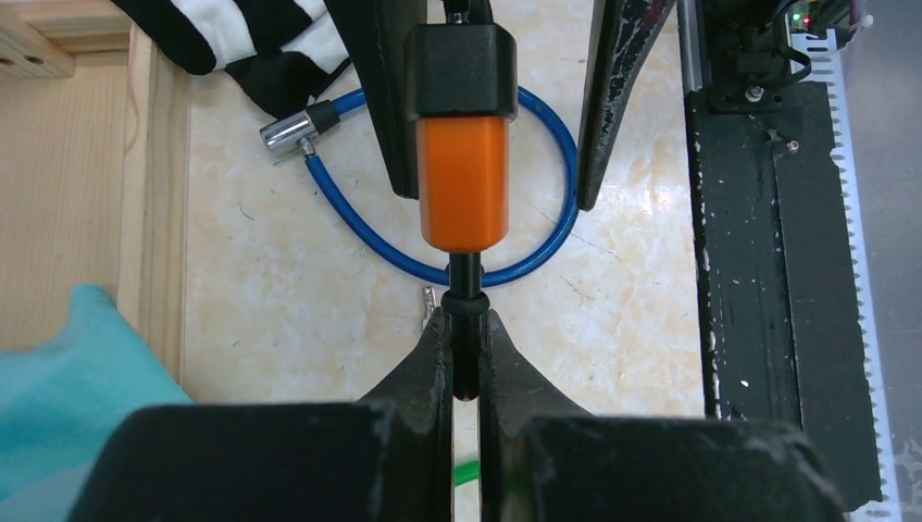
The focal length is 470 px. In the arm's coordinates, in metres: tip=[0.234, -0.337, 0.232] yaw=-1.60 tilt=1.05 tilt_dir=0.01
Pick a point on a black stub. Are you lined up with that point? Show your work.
Black stub: pixel (462, 82)
Where the gripper would land, going straight down: (487, 337)
Error right in the image ≈ 0.003 m
Error up in the image ≈ 0.039 m
Image right, in the arm's axes = (cos(yaw), sin(yaw)) = (cos(-1.60), sin(-1.60)) = (-0.029, -1.000)
Image up, in the arm's axes = (-sin(yaw), cos(yaw)) = (1.000, -0.029)
Move = error right · image right + error up · image up = 0.003 · (-0.029, -1.000) + 0.039 · (1.000, -0.029) = (0.039, -0.004) m
New position = tip + move = (0.234, -0.337) + (0.039, -0.004) = (0.273, -0.341) m
Length of the move = √(0.039² + (-0.004)²) = 0.039 m
Lined up (within 0.02 m)? 0.039 ≥ 0.02, so no
